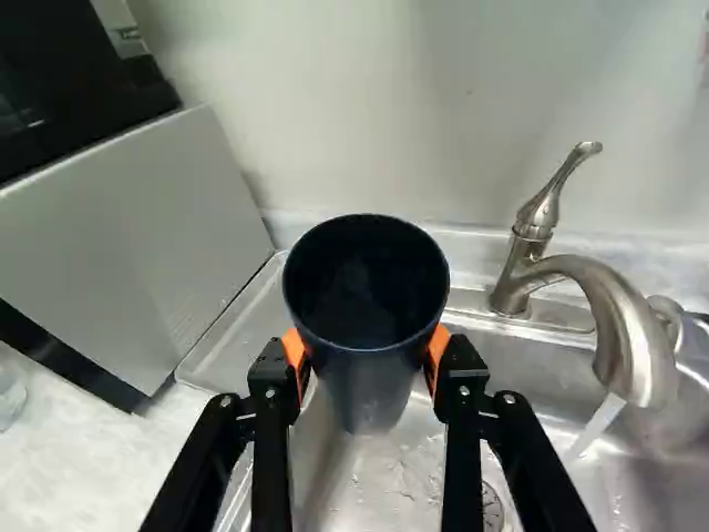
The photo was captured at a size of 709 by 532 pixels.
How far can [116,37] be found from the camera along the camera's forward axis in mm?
318

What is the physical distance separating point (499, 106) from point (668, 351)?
335 mm

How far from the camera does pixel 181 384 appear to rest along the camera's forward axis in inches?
16.51

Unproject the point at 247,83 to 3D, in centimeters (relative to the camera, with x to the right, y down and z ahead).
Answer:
(-19.4, -32.1, 43.4)

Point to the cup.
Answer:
[372, 381]

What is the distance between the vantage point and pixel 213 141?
418mm

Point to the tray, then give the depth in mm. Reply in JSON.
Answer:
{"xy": [235, 324], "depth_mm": 497}

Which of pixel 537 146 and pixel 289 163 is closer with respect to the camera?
pixel 537 146

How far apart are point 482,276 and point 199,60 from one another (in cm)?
62.0

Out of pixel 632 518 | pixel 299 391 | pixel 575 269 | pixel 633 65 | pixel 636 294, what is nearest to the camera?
pixel 299 391

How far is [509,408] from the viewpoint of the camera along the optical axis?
0.115 m

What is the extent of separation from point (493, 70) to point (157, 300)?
544 millimetres

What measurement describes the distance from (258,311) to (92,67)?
40.3 centimetres

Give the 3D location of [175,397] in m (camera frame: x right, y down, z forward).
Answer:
(-0.291, 0.184, 0.404)

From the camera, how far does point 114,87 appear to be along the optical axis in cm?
31.4

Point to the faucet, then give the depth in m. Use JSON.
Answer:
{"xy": [622, 317], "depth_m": 0.198}

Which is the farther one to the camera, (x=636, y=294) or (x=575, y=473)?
(x=575, y=473)

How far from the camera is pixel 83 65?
11.12 inches

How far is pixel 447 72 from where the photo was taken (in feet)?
1.140

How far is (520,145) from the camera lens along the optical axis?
0.379m
